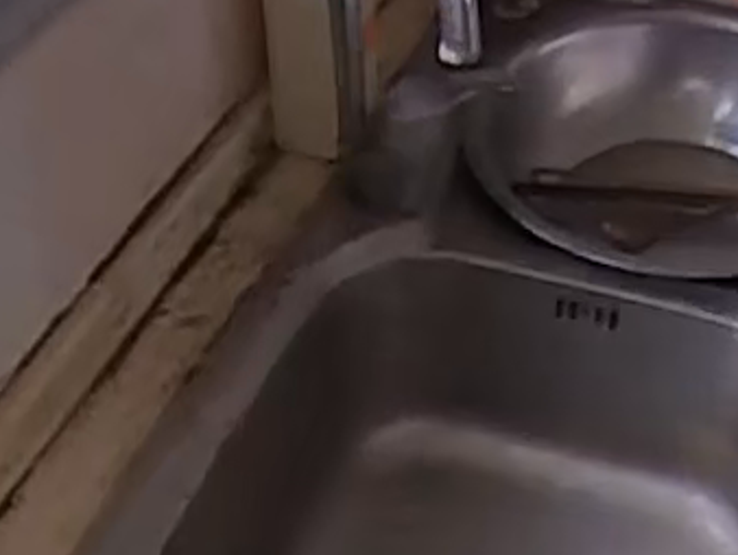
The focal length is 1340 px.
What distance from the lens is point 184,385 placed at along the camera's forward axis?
82.9 centimetres

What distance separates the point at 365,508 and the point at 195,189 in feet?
0.846

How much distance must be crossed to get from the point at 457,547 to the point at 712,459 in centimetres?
19.9

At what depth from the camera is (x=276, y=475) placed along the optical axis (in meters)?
0.947

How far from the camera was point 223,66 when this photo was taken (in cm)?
95.5

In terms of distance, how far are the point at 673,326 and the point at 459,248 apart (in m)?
0.157

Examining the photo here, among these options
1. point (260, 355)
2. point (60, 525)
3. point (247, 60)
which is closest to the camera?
point (60, 525)

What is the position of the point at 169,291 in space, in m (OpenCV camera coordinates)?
(-0.130, 0.010, 0.892)

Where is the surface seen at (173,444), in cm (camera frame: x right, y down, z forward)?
(-11.5, 9.9, 80.1)

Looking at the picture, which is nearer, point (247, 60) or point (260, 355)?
point (260, 355)

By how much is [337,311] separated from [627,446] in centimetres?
23.6

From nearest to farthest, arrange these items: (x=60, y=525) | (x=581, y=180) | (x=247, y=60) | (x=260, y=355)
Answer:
(x=60, y=525) → (x=260, y=355) → (x=247, y=60) → (x=581, y=180)

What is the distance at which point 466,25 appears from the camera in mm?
710

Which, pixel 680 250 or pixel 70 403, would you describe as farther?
pixel 680 250

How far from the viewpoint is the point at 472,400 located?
3.184 feet

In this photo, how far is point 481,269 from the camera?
934 millimetres

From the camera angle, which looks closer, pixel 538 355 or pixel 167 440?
pixel 167 440

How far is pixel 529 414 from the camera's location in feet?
3.168

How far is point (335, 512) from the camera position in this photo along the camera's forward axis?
96.5 centimetres

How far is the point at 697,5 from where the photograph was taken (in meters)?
1.162

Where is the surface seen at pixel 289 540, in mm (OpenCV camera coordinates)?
(-57, 188, 952)

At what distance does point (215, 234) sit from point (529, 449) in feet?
0.921

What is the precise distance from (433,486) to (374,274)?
6.81 inches
